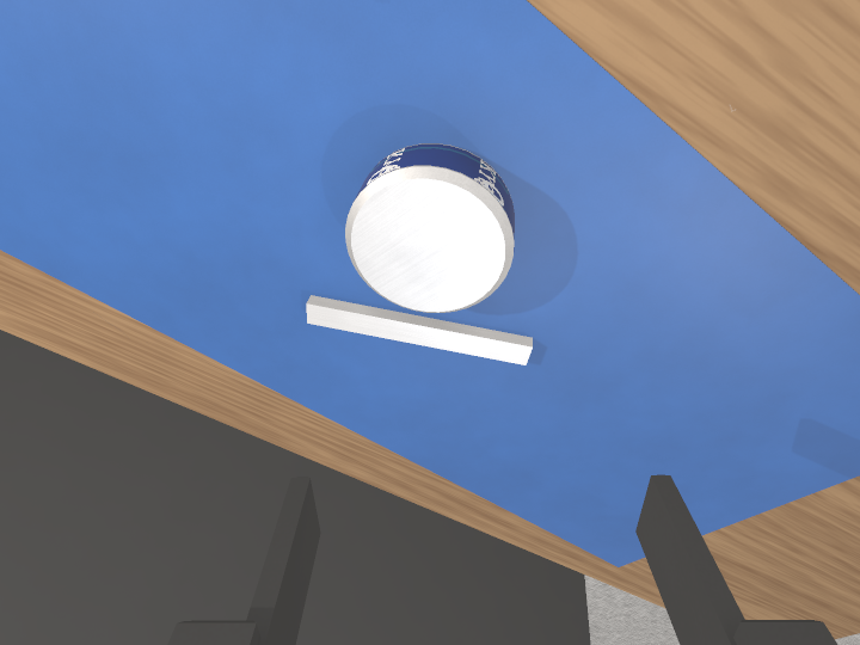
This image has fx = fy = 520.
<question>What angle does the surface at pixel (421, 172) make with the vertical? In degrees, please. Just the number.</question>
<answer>44</answer>
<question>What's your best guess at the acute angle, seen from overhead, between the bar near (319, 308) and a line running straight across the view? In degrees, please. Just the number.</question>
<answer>8</answer>
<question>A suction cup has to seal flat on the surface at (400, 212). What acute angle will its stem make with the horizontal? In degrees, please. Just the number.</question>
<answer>90</answer>
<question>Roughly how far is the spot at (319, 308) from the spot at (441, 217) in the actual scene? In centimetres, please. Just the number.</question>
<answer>11.9</answer>
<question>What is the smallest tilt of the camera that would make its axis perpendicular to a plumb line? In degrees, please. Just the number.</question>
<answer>49</answer>
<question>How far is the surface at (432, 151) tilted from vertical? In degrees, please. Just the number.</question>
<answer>0</answer>
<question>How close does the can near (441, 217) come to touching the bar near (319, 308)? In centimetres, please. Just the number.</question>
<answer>3.0</answer>
